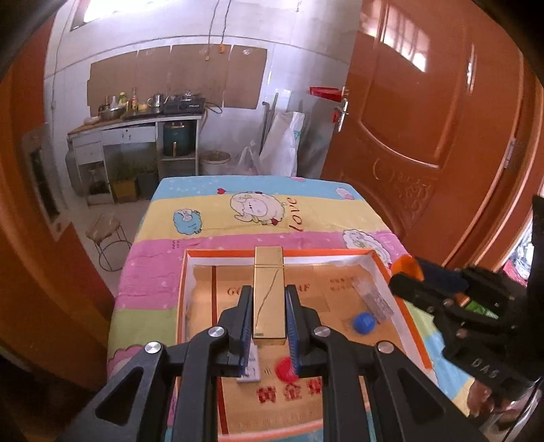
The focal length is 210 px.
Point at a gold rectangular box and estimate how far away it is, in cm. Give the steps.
Pixel: (269, 292)
Edge pixels: (253, 293), (284, 292)
Apparent size = √((284 - 253)² + (293 - 292)²) = 31 px
True size ≈ 1.8 cm
Depth = focal length × true size / apparent size = 210 × 1.8 / 31 = 12.2 cm
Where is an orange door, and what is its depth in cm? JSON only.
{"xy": [425, 119], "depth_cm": 46.6}
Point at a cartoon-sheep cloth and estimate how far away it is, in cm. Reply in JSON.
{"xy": [258, 207], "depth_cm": 41.7}
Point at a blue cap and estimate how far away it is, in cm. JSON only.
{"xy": [364, 322], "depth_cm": 23.6}
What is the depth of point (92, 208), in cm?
140.0
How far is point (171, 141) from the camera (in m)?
1.409
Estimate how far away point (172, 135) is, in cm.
138.2
